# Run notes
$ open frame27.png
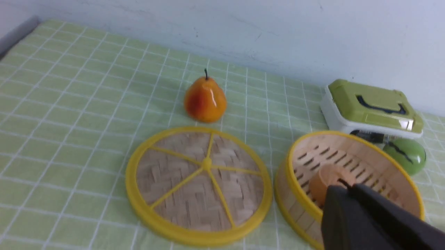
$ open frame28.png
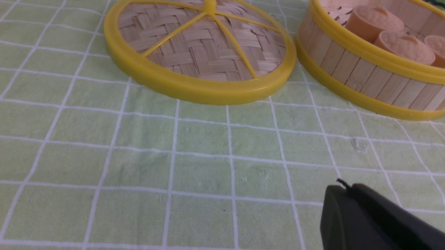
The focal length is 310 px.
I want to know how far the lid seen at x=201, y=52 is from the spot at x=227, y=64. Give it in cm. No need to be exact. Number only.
3

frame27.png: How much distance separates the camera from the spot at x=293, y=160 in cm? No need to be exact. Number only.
52

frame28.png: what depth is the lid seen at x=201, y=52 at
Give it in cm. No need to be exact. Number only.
31

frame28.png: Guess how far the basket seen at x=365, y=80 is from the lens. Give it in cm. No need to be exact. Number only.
33

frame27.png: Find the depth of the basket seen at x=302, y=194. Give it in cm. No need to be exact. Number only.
43

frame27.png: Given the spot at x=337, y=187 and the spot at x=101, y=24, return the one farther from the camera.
spot at x=101, y=24

